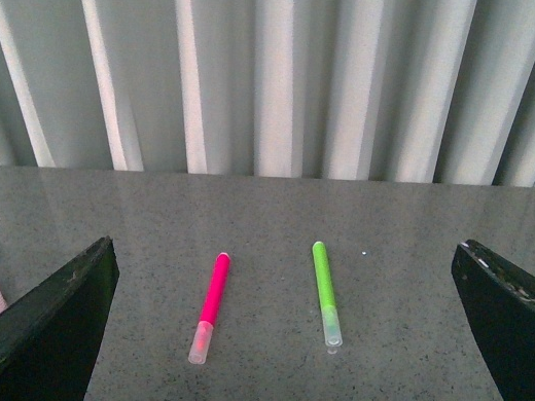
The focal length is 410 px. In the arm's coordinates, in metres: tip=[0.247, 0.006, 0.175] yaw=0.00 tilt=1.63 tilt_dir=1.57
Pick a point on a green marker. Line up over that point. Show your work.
Green marker: at (326, 293)
Spot straight below the gripper: below the image
Gap right in the image ≈ 0.070 m
Gap up in the image ≈ 0.235 m
Image right, in the arm's axes = (cos(yaw), sin(yaw)) = (cos(0.00), sin(0.00)) = (1.000, 0.000)
Image up, in the arm's axes = (-sin(yaw), cos(yaw)) = (0.000, 1.000)
Move = gap right * image right + gap up * image up = 0.070 * (1.000, 0.000) + 0.235 * (0.000, 1.000) = (0.070, 0.235) m
Target = tip + move = (0.247, 0.006) + (0.070, 0.235) = (0.317, 0.241) m
Length of the move = sqrt(0.070^2 + 0.235^2) = 0.245 m
Lined up before moving (within 0.02 m)? 0.245 >= 0.02, so no
